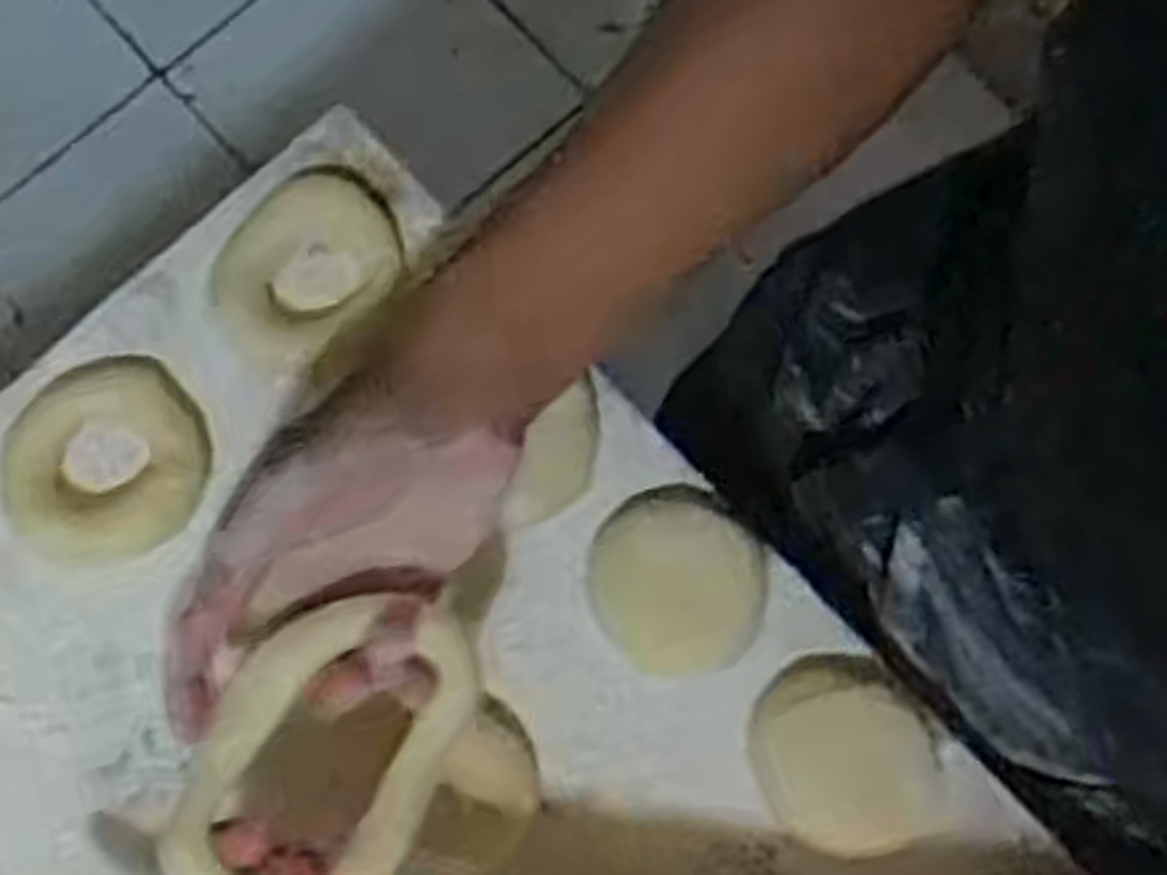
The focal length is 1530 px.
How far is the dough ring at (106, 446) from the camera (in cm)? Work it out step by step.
Edges: (0, 459), (211, 459)
Physical span ≈ 7.7 cm
Span in the image = 211 - 0 = 211 px
Depth = focal length * physical span / span in the image = 1530 * 7.7 / 211 = 55.8 cm
